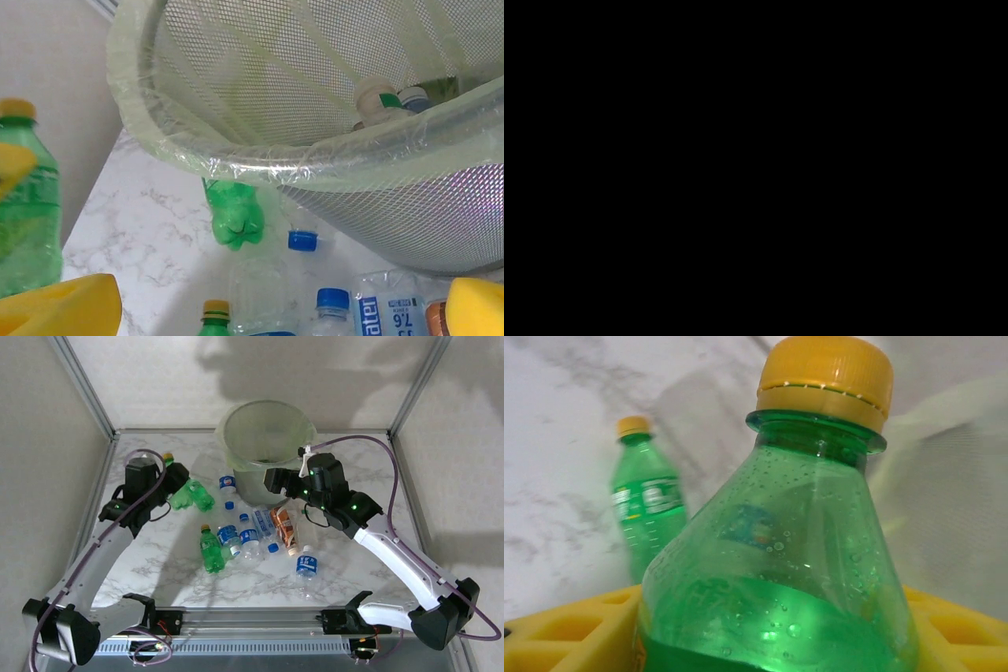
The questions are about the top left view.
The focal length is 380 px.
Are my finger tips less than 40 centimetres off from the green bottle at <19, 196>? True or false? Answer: true
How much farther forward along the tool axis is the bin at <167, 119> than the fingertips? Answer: 0.089 metres
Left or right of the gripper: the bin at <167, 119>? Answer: left
